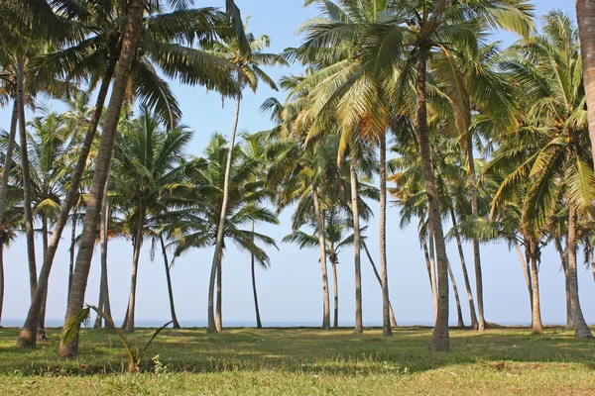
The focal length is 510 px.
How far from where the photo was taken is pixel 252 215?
3011cm

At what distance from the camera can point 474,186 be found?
23.0 metres

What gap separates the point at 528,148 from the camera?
18359 mm

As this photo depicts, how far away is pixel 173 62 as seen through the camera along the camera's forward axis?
13.0m

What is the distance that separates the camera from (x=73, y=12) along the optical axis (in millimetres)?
11875

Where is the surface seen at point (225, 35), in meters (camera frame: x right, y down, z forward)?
(-1.89, -4.28, 13.45)

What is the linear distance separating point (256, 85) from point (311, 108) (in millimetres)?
10464

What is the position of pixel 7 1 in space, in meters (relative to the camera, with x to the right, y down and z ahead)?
(-6.30, -4.27, 11.12)

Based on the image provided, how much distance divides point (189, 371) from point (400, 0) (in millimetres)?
9680

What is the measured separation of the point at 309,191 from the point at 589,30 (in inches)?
998

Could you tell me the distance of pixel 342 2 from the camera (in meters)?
16.2

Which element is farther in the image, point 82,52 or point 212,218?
point 212,218

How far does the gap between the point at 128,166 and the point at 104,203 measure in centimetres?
199

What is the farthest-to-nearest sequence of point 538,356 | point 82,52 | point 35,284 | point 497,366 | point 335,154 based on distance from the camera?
point 335,154 > point 35,284 > point 82,52 > point 538,356 > point 497,366

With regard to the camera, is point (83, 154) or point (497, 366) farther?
point (83, 154)

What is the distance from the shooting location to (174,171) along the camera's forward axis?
2489cm

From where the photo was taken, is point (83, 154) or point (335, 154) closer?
point (83, 154)

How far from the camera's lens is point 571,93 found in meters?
16.4

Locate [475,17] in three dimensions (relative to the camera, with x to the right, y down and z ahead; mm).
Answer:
(4494, -4569, 12938)

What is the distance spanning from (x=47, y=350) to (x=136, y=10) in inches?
299

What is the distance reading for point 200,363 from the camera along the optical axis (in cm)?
911

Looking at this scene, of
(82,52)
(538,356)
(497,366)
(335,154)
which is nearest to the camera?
(497,366)

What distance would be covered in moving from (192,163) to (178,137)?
1637 mm
